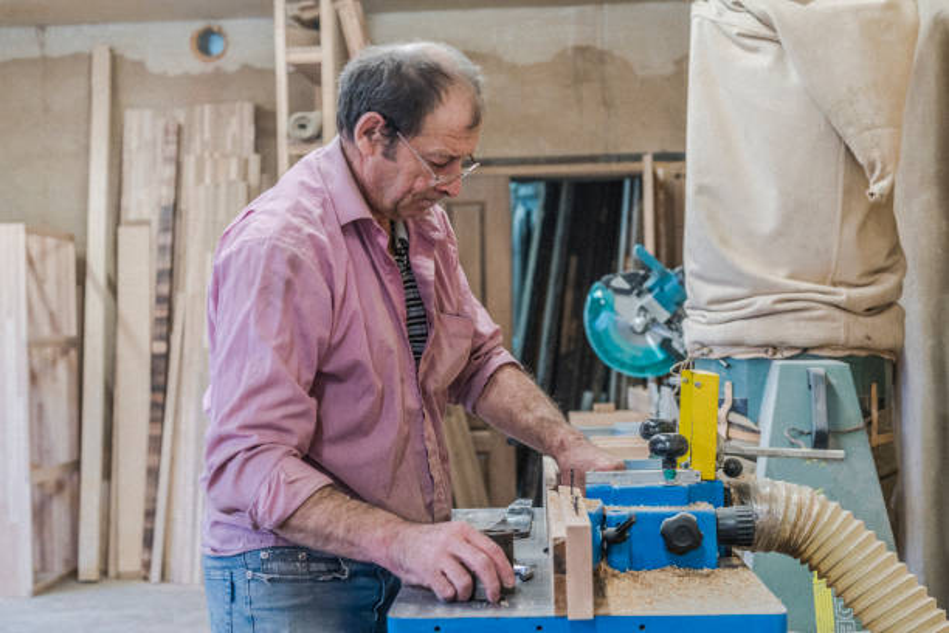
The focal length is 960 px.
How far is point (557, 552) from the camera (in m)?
1.180
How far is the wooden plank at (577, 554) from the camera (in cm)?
114.3
